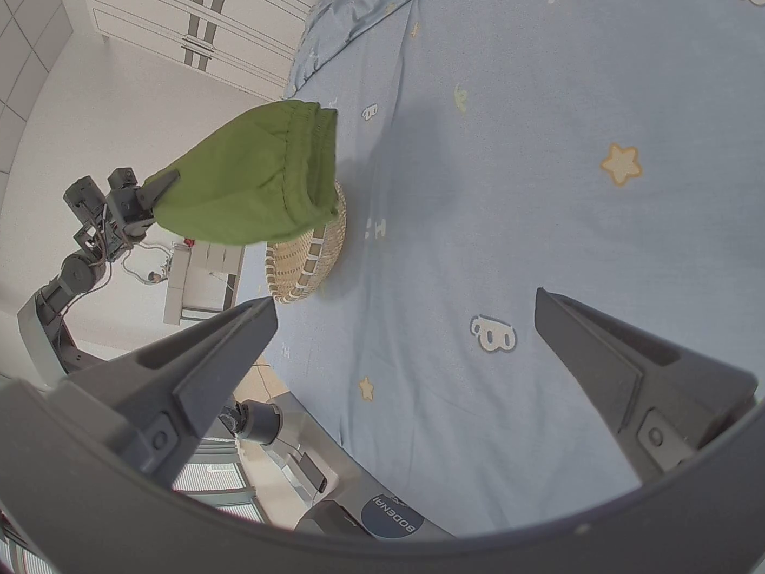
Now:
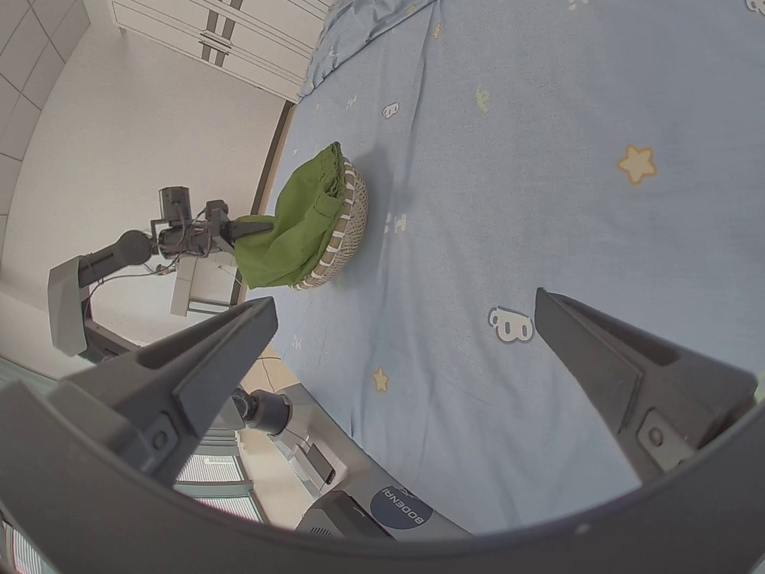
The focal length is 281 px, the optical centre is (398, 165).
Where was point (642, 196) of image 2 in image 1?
[627, 198]
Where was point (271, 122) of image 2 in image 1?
hidden
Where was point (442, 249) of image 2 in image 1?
[423, 256]
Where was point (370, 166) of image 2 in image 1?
[350, 171]
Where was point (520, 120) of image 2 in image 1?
[499, 120]
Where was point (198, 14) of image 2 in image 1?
[179, 19]
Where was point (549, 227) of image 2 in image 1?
[530, 232]
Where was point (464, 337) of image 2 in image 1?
[447, 346]
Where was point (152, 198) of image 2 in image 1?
hidden
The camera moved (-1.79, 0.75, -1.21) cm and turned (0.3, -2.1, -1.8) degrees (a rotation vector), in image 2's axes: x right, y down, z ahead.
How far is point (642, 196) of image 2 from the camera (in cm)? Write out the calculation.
Same point in image 1: (627, 198)
Lens distortion: too large to triangulate
Estimated depth ≈ 20.0 cm
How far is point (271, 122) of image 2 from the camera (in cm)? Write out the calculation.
Same point in image 1: hidden, so can't triangulate
Estimated depth ≈ 326.7 cm
